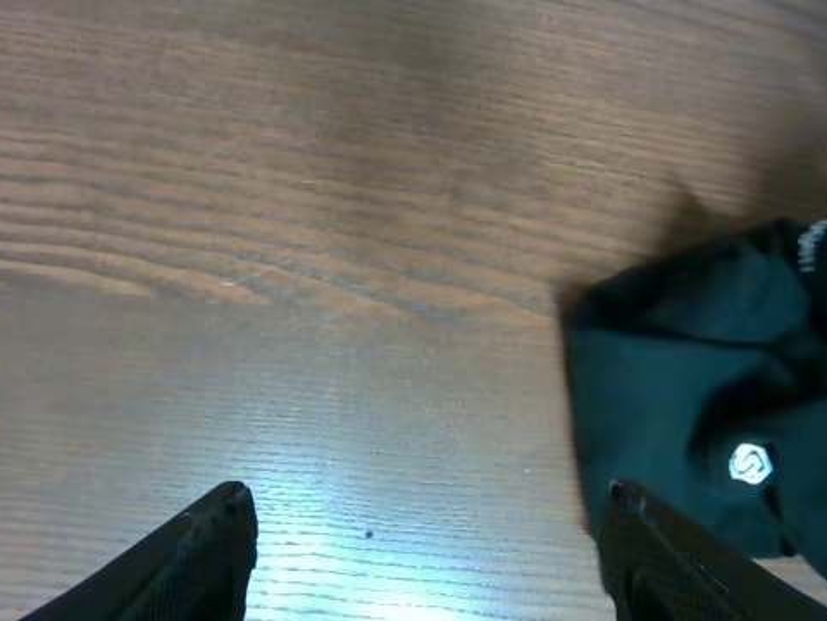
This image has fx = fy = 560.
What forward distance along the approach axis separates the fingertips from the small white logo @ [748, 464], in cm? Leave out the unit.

14.1

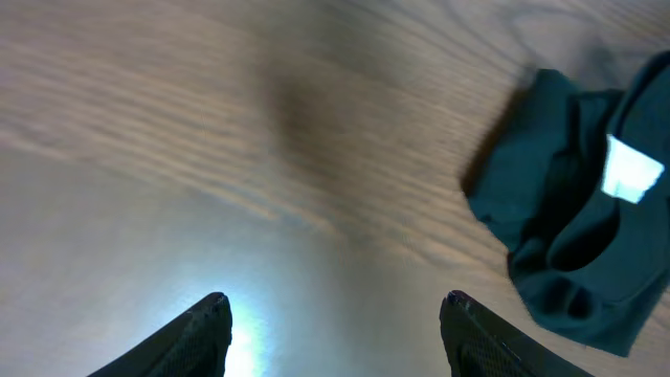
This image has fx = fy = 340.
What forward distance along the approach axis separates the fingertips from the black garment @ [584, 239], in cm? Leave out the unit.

14.4

